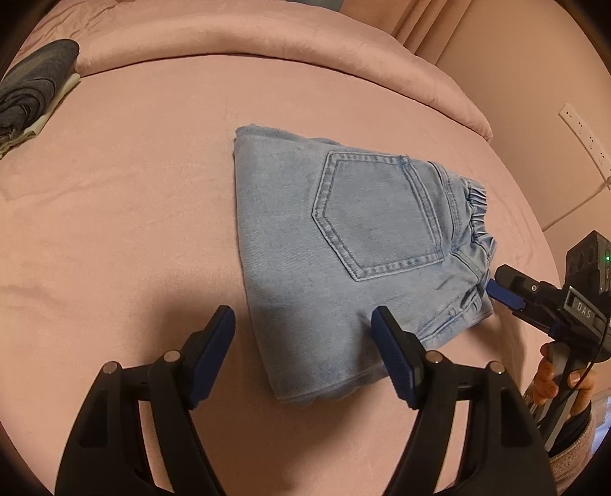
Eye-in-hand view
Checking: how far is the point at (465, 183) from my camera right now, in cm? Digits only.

16.7

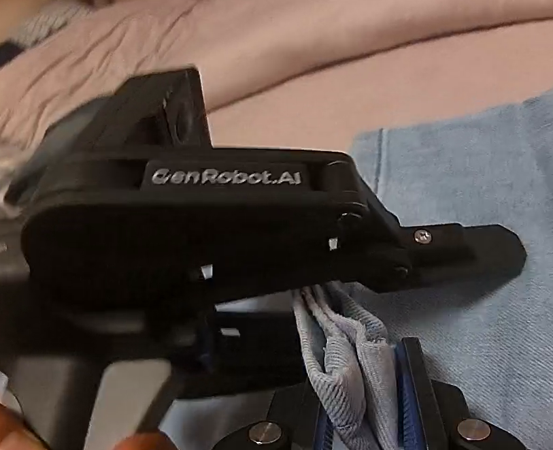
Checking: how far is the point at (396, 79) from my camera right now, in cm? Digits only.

43.0

